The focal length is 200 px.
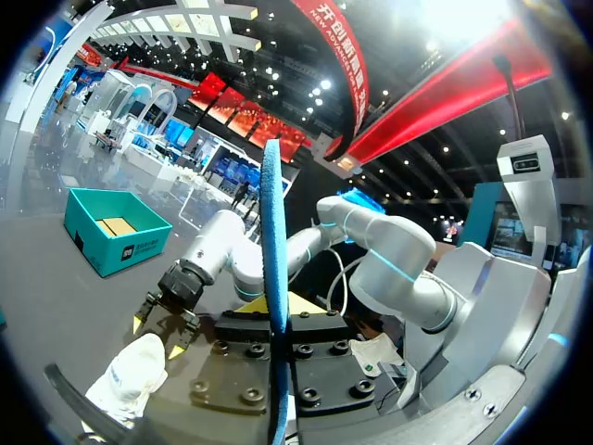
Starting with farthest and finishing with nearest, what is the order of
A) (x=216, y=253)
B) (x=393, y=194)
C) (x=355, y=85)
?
(x=393, y=194) > (x=355, y=85) > (x=216, y=253)

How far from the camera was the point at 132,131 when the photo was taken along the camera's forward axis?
3.52 metres

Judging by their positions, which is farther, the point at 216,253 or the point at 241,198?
the point at 241,198

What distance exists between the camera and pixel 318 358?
0.213ft

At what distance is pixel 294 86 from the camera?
5224 mm

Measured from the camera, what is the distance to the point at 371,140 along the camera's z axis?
5141mm

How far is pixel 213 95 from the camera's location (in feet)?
19.20

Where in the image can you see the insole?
(271, 241)

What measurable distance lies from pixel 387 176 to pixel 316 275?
662.6cm

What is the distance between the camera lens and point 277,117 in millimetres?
6741

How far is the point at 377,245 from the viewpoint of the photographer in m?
0.35

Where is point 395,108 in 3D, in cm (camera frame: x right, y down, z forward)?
(248.8, -266.1, 358.0)

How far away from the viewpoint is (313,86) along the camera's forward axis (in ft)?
15.68

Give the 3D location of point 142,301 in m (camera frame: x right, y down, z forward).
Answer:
(-0.430, 0.233, 0.417)

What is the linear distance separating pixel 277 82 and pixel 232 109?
2051mm

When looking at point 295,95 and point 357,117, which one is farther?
point 295,95

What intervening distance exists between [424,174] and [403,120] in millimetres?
3169

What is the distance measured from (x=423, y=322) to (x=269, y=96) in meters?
7.92
